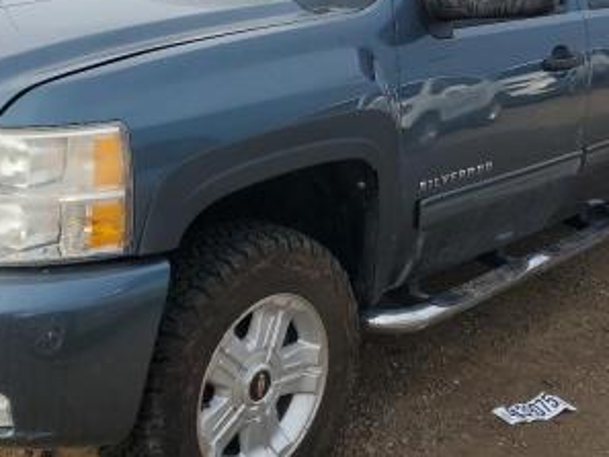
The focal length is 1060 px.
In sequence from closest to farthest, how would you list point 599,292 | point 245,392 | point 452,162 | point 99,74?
point 99,74
point 245,392
point 452,162
point 599,292

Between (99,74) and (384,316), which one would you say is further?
(384,316)

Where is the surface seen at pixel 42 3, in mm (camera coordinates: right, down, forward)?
(-766, -657, 3005)

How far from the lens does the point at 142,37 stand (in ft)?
8.64

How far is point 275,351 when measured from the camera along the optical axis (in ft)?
9.59

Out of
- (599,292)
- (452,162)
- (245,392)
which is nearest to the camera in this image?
(245,392)

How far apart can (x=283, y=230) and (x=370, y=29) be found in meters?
0.65

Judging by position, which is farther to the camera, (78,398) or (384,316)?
(384,316)

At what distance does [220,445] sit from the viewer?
2827mm

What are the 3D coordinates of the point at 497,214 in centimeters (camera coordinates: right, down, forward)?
(67, -5, 375)

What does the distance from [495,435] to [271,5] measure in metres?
1.64

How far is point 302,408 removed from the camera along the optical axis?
307 cm

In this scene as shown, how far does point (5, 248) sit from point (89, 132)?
1.04 feet

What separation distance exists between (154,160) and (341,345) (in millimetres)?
960

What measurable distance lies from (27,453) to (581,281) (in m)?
2.94

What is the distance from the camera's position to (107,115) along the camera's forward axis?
7.62ft

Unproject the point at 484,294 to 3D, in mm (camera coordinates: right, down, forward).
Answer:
(598, 214, 3607)

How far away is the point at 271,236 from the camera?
281 cm

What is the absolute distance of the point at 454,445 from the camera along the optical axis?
3.56 meters

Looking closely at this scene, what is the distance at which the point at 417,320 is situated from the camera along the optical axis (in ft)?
10.8

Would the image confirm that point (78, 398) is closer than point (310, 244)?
Yes

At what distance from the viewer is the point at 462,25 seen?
3402 millimetres

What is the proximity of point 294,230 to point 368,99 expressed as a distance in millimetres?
426
